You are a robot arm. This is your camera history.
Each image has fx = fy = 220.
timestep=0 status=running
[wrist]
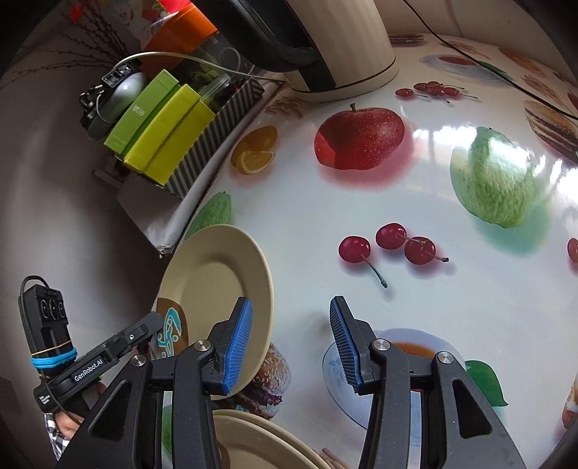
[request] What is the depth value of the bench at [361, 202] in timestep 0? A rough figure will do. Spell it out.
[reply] Fifteen centimetres.
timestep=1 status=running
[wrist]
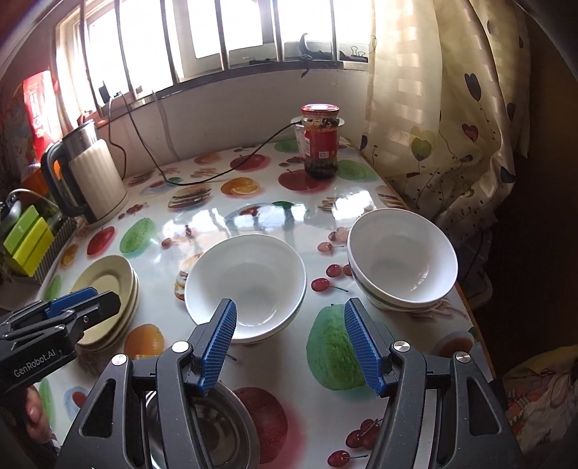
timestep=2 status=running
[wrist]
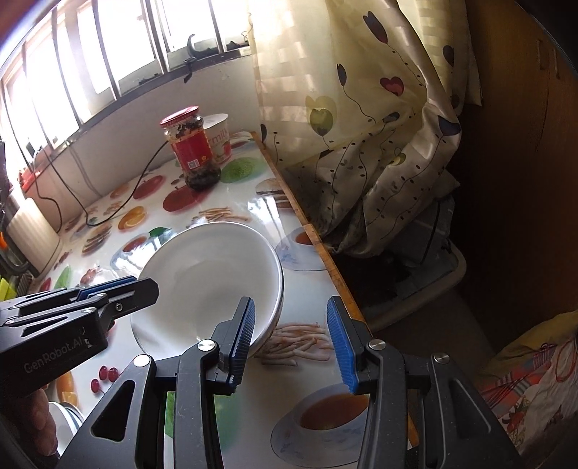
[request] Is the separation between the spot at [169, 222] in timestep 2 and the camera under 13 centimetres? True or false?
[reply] False.
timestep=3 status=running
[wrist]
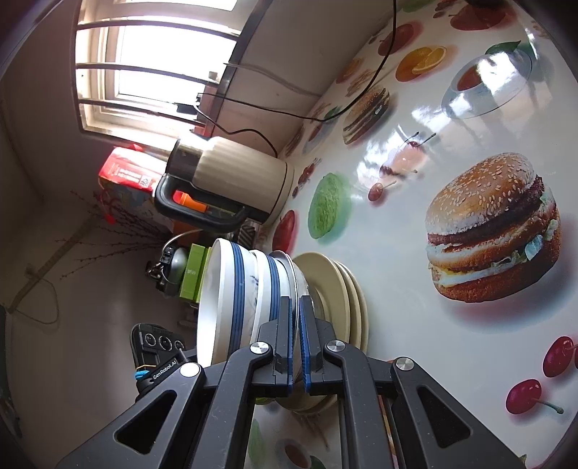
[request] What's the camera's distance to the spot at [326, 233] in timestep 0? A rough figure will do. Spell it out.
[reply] Fifteen centimetres.
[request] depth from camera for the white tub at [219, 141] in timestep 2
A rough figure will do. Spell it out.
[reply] Thirty-seven centimetres.
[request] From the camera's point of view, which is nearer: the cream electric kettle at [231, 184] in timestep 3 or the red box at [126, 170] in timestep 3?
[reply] The cream electric kettle.
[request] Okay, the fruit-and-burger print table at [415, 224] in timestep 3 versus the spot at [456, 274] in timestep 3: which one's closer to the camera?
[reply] The spot at [456, 274] in timestep 3.
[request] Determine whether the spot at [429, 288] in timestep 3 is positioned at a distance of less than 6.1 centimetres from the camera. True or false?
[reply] False.
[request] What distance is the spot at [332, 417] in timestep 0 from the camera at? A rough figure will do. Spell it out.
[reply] Ten centimetres.
